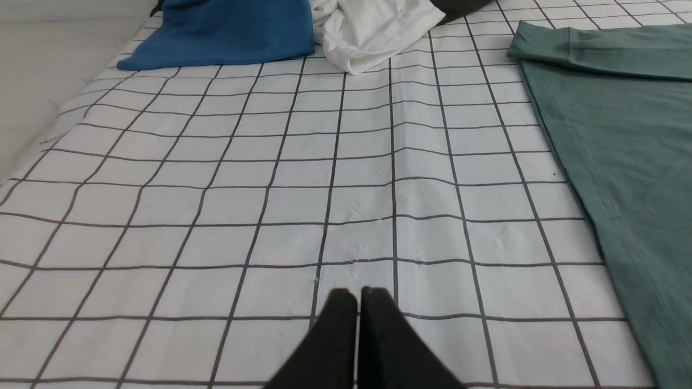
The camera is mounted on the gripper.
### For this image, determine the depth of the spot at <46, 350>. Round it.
27 centimeters from the camera.

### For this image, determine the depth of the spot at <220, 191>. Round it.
37 centimeters from the camera.

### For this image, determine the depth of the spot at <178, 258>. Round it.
32 centimeters from the camera.

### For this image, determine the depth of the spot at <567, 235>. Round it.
31 centimeters from the camera.

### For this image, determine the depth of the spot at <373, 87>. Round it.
49 centimeters from the camera.

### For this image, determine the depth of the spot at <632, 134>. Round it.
39 centimeters from the camera.

